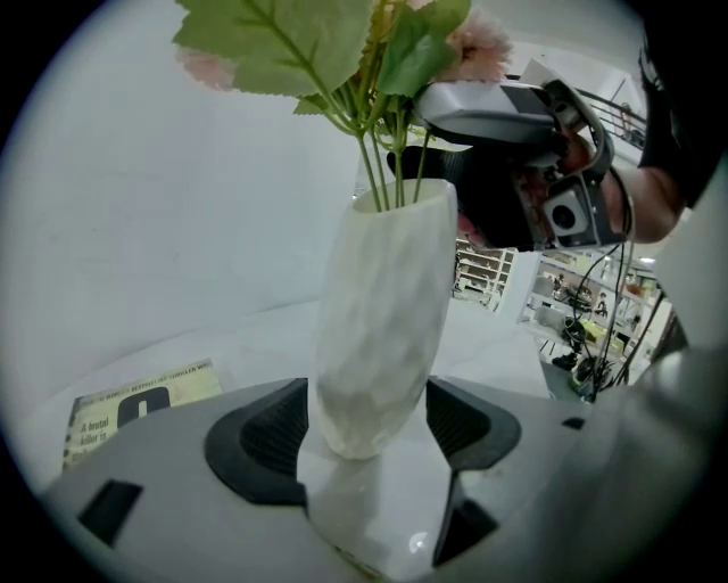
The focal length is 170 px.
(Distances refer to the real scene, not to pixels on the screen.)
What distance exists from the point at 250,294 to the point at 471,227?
0.36 meters

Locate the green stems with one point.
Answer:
[381, 172]

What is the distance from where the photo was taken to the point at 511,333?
39.9 centimetres

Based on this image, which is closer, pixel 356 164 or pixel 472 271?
pixel 356 164

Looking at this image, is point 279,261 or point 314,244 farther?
point 314,244

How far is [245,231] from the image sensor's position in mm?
254

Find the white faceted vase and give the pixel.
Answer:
[382, 330]

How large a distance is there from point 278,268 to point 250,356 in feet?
0.65

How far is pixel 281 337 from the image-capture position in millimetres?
253

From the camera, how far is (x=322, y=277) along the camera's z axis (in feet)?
1.47

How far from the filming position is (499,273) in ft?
13.37

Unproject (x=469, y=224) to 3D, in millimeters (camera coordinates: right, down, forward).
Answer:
(75, -50, 111)

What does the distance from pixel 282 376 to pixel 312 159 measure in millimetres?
412

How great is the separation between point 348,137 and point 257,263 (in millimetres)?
397

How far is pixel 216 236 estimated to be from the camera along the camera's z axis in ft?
0.70

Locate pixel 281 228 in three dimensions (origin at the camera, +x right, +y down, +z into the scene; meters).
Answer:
(-0.175, -0.130, 0.311)

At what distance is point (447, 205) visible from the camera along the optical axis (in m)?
0.06

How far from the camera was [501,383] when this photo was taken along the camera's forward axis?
207mm

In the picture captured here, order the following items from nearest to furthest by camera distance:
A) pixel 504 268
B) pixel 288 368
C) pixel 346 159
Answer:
pixel 288 368 < pixel 346 159 < pixel 504 268
